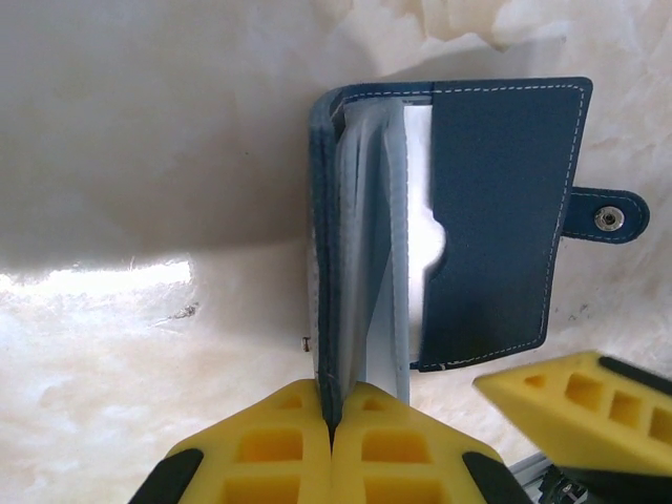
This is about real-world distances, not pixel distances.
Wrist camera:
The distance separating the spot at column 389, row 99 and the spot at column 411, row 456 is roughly 9 centimeters.
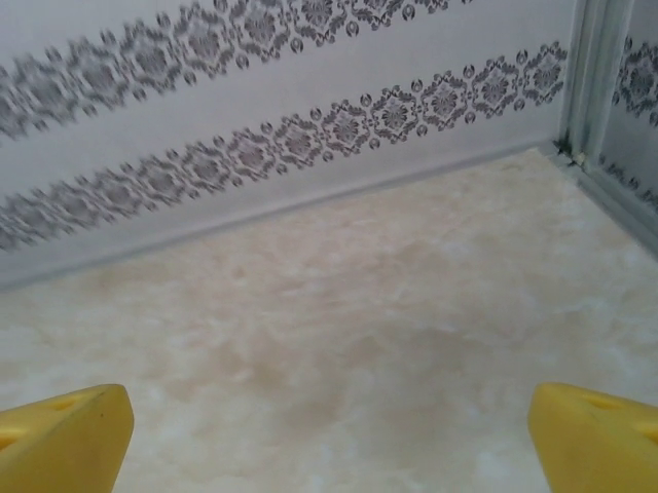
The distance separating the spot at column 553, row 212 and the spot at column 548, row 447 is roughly 37 centimeters.
